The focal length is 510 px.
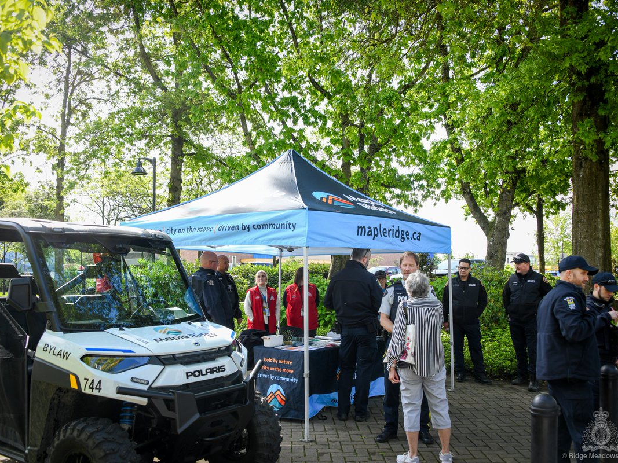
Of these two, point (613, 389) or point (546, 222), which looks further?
point (546, 222)

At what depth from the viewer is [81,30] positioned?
1800cm

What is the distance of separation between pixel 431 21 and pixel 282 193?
7989mm

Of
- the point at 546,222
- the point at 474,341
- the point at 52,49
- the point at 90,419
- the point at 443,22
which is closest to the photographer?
the point at 90,419

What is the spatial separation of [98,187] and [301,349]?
38.7m

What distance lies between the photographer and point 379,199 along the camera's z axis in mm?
19475

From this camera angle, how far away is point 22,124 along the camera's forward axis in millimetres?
23379

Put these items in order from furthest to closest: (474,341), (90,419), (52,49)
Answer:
(474,341) → (52,49) → (90,419)

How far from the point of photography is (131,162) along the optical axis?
2116 cm

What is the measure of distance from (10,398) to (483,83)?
1331 cm

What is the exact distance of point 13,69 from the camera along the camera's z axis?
4752 mm

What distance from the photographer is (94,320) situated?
391 centimetres

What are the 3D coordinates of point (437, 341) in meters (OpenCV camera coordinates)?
(1.23, 1.06, 4.89)

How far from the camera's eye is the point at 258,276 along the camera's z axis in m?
8.73

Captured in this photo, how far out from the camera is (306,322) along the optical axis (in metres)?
5.93

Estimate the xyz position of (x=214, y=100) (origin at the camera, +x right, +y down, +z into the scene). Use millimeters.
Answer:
(-2912, -4001, 15490)

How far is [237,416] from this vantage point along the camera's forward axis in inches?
151

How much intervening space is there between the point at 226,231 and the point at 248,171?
8442mm

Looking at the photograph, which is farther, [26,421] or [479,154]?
[479,154]

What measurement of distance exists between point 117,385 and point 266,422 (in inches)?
54.4

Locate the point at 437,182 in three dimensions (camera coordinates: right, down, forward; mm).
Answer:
(5029, -1925, 20093)

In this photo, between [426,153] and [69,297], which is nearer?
[69,297]

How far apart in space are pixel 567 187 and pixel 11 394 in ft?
69.5
